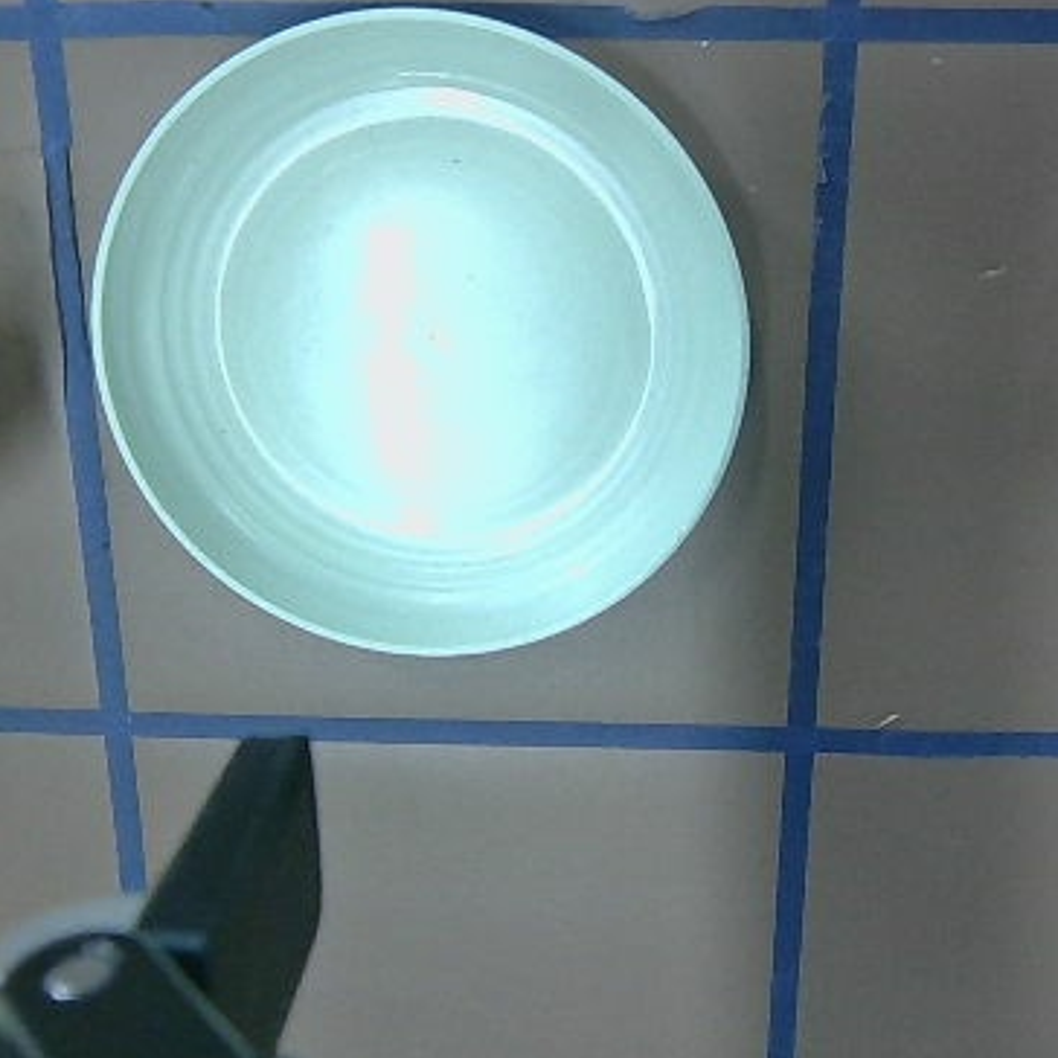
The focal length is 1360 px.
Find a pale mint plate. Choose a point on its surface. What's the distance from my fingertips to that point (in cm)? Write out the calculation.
Where the fingertips would meet: pixel (722, 758), depth ≈ 15.9 cm
Pale mint plate: pixel (422, 324), depth ≈ 42.3 cm
Forward = object depth - fingertip depth = 42.3 - 15.9 = 26.4 cm
Right of the fingertips ≈ -7.4 cm
Down from the fingertips ≈ -7.1 cm
Distance = √(forward² + right² + down²) = √(26.4² + (-7.4)² + (-7.1)²) = 28.3 cm
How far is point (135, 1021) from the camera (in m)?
0.092
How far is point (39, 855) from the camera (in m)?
0.492
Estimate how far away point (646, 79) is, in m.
0.405
